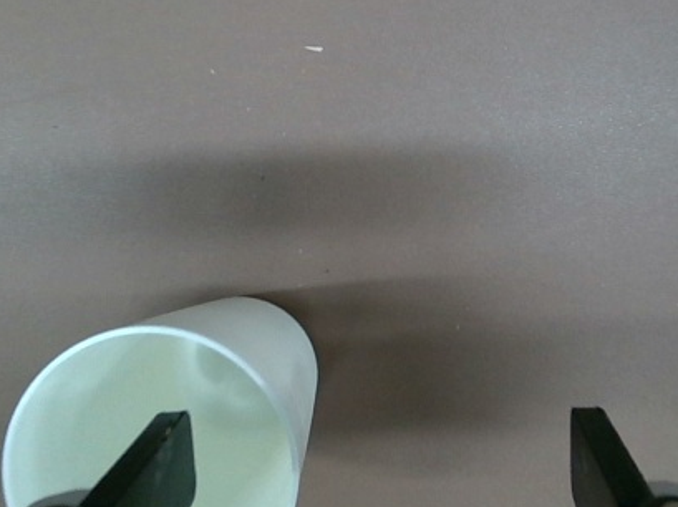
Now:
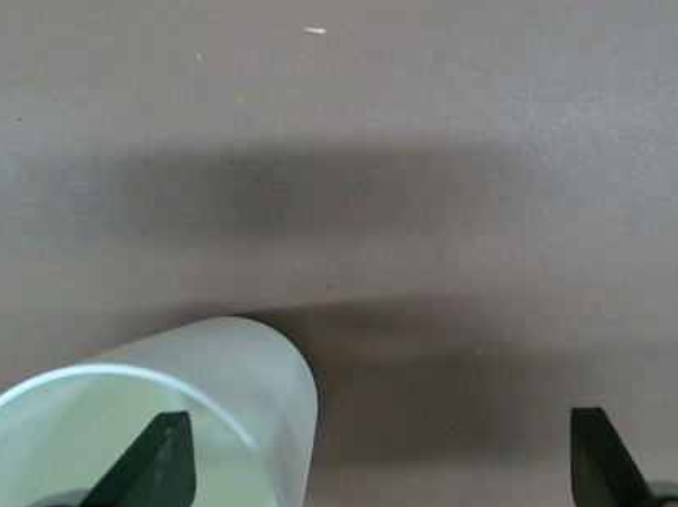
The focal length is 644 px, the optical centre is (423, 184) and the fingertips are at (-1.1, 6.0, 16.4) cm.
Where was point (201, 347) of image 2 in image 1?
[220, 317]
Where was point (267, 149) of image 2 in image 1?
[272, 152]
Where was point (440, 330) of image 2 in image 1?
[423, 307]
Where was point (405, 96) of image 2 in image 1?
[392, 106]
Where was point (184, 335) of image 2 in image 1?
[202, 312]
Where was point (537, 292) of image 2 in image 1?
[507, 274]
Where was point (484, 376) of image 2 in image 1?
[463, 347]
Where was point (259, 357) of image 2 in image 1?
[268, 327]
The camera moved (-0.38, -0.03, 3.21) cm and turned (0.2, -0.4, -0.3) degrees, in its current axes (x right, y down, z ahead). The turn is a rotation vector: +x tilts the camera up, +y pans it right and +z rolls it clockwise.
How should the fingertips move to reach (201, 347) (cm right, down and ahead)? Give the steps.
Match in image 1: (220, 317)
Lens distortion: small
Without the rotation = (220, 317) rotated by (-0.2, 0.4, 0.3) degrees = (224, 318)
Disparity in y = 318 - 347 = -29 px
Pixels from centre = 318 - 184 = 134 px
Depth = (focal length × move down - pixels from centre × move ahead) / disparity = (644 × (-0.03) - 134 × 3.21) / (-29) = (-19.32 - 430.14) / (-29) = -449.46 / (-29) = 15.5 cm
Right of the camera = (x - centre x) × depth / focal length = (201 - 423) × 15.5 / 644 = -5.3 cm
Down from the camera = (y - centre y) × depth / focal length = (347 - 184) × 15.5 / 644 = 3.9 cm
From the fingertips = (right, down, depth) - fingertips = (-5.3, 3.9, 15.5) - (-1.1, 6.0, 16.4) = (-4.2, -2.1, -0.9) cm
Is that point where the fingertips would close? no
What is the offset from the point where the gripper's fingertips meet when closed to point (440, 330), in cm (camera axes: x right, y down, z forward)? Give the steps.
Match in image 1: (423, 307)
Lens distortion: small
Without the rotation = (423, 307) rotated by (-0.2, 0.4, 0.3) degrees = (427, 309)
Disparity in y = 309 - 330 = -21 px
Pixels from centre = 309 - 184 = 125 px
Depth = (focal length × move down - pixels from centre × move ahead) / disparity = (644 × (-0.03) - 125 × 3.21) / (-21) = (-19.32 - 401.25) / (-21) = -420.57 / (-21) = 20.0 cm
Right of the camera = (x - centre x) × depth / focal length = (440 - 423) × 20.0 / 644 = 0.5 cm
Down from the camera = (y - centre y) × depth / focal length = (330 - 184) × 20.0 / 644 = 4.5 cm
From the fingertips = (right, down, depth) - fingertips = (0.5, 4.5, 20.0) - (-1.1, 6.0, 16.4) = (1.6, -1.5, 3.6) cm
Is that point where the fingertips would close? no
